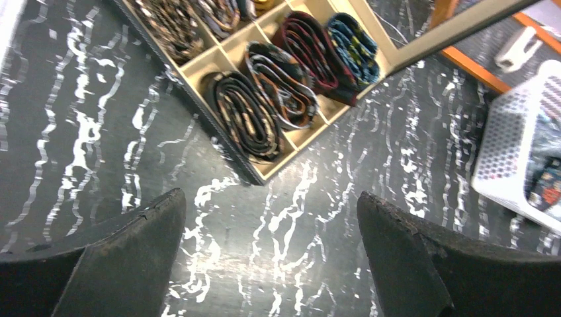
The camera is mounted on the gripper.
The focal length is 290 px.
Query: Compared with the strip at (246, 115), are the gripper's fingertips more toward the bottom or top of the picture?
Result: bottom
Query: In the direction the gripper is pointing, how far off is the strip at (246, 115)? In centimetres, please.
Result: 16.4
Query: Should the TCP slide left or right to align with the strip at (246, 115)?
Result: left
